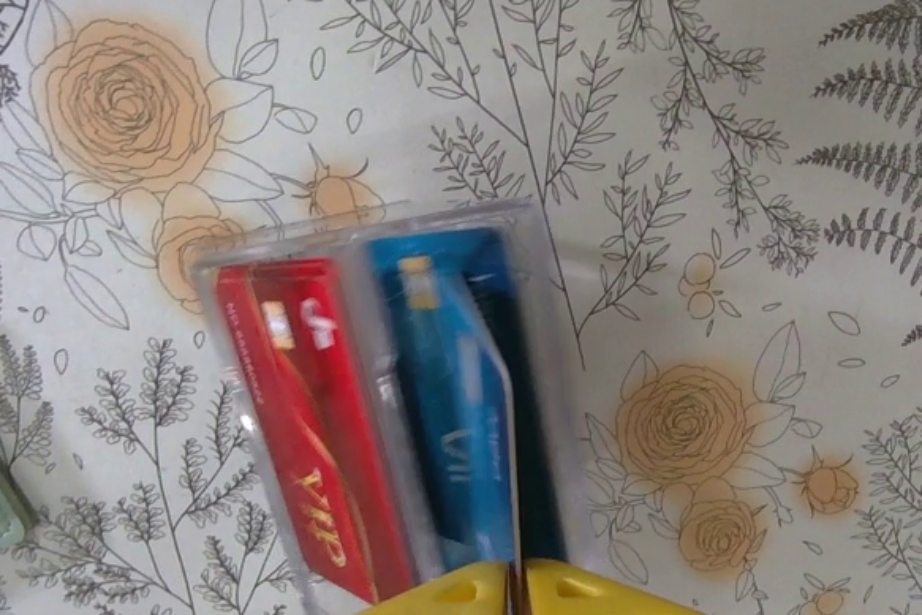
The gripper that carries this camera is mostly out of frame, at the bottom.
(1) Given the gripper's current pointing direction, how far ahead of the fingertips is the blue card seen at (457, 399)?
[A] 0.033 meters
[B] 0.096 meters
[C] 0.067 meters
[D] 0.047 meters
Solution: [A]
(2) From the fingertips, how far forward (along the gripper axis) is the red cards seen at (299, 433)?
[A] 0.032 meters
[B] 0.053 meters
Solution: [B]
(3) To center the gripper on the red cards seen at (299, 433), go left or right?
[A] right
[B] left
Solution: [B]
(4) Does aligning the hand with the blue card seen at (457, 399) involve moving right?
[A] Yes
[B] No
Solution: [B]
